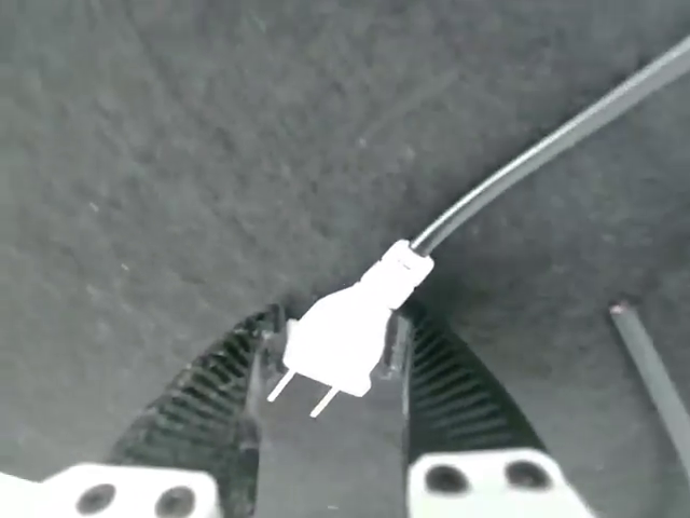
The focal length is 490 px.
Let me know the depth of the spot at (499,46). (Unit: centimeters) It's 8 centimeters away.
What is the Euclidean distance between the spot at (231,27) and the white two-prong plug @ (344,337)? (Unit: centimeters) About 7 centimeters, straight-line.
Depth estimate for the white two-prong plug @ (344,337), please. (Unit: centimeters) Approximately 12 centimeters.
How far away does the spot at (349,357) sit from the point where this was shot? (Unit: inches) Depth: 5 inches.
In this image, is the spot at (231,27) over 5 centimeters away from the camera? Yes
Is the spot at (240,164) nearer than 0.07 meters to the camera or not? No
